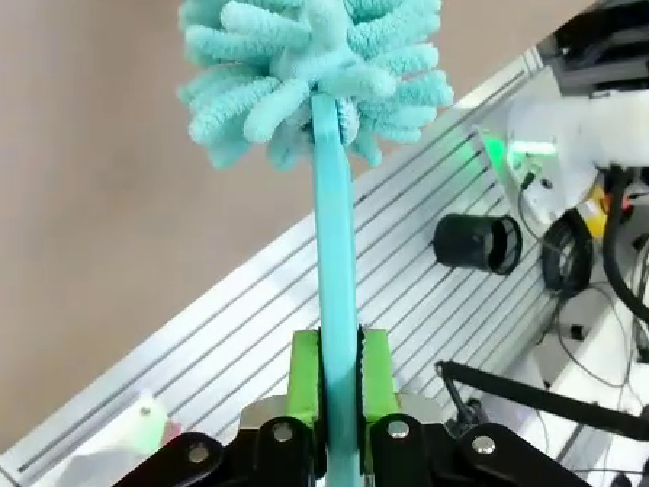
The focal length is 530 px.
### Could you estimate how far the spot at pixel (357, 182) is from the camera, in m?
about 0.672 m

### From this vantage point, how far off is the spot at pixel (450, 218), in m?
about 0.744 m

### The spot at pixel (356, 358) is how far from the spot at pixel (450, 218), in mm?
about 635 mm

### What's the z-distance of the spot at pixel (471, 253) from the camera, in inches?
about 28.2 in

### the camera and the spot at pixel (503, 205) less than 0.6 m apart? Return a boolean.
false

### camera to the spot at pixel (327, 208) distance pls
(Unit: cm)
about 13.9 cm

